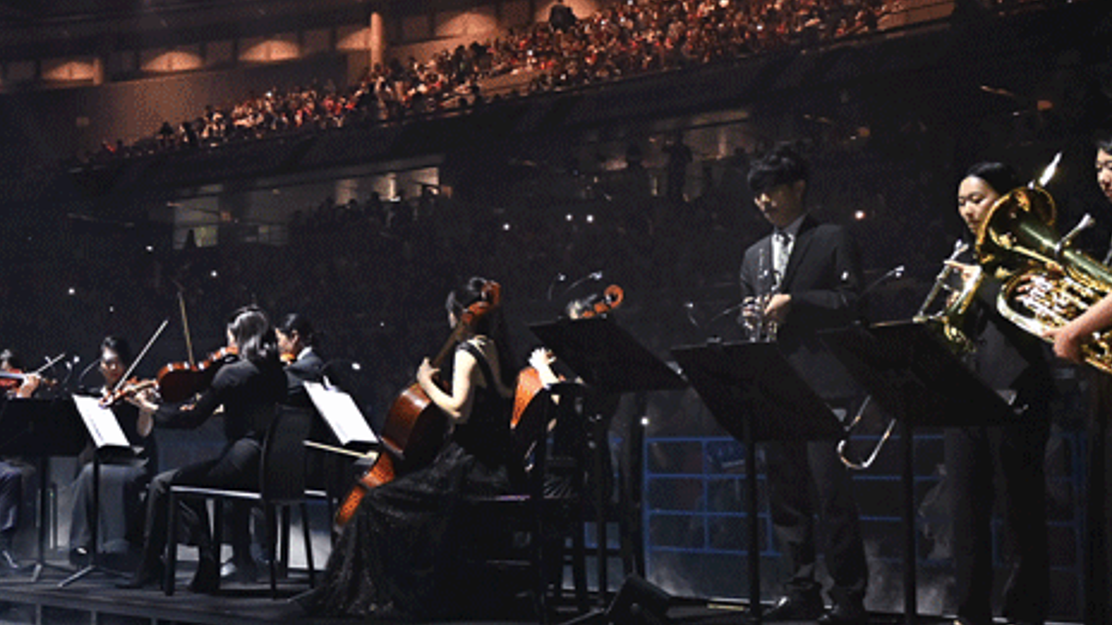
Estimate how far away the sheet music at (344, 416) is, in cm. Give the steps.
Edges: (304, 384), (376, 443)
Actual size: about 37.2 cm
Size in pixels = sqrt((376 - 304)^2 + (443 - 384)^2) = 93 px
Focal length: about 1490 px
Distance = focal length * actual size / size in pixels = 1490 * 37.2 / 93 = 596.0 cm
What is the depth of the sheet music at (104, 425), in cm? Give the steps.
Edges: (71, 396), (131, 448)
Actual size: about 35.0 cm
Size in pixels = sqrt((131 - 71)^2 + (448 - 396)^2) = 79 px
Distance = focal length * actual size / size in pixels = 1490 * 35.0 / 79 = 660.1 cm
